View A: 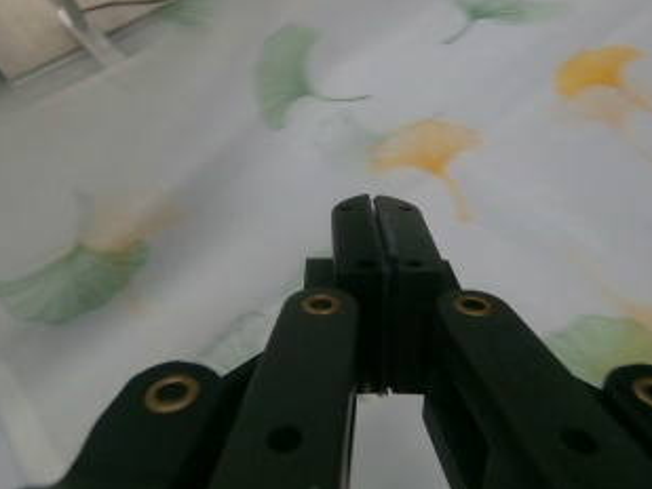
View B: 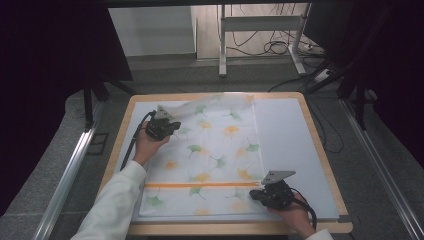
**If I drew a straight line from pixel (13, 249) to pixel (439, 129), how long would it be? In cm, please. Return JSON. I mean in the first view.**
{"result_cm": 19.9}

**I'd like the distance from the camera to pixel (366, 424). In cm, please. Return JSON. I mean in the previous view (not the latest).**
{"result_cm": 15.0}

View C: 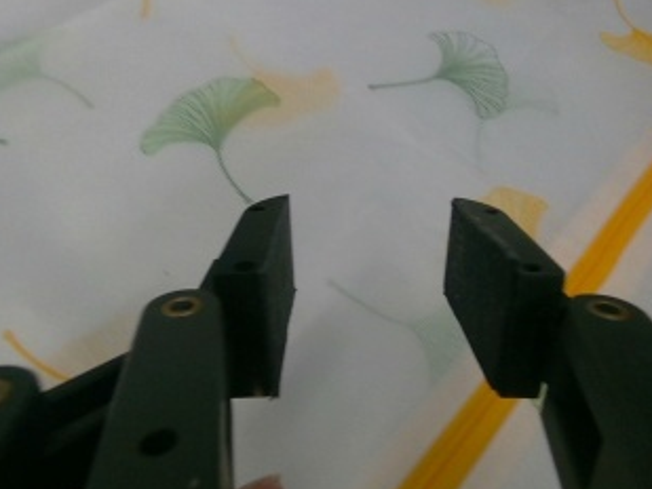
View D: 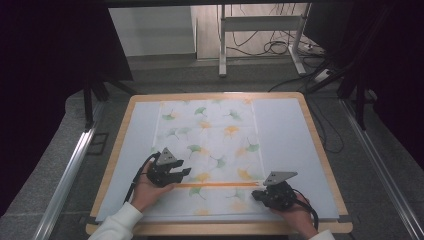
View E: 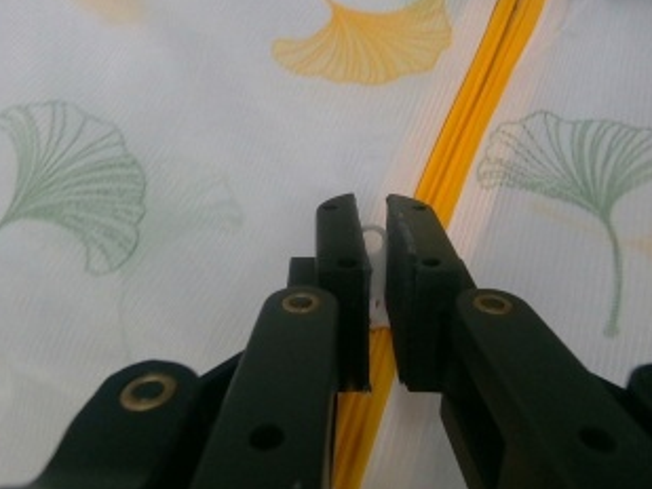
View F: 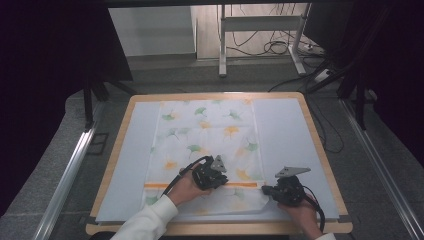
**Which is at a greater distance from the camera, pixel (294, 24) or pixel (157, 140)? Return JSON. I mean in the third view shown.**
{"result": "pixel (294, 24)"}

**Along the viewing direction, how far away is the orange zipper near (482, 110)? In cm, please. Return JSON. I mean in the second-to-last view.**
{"result_cm": 12.2}

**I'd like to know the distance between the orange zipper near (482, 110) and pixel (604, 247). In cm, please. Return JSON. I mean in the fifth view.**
{"result_cm": 4.7}

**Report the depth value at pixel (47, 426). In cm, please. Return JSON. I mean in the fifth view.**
{"result_cm": 10.1}

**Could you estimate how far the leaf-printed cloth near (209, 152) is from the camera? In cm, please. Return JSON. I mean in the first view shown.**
{"result_cm": 22.4}

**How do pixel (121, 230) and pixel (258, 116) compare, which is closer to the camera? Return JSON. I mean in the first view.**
{"result": "pixel (121, 230)"}

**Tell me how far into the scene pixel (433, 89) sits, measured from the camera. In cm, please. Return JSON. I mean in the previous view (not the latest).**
{"result_cm": 12.4}

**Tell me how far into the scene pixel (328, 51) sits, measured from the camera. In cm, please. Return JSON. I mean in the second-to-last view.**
{"result_cm": 12.8}

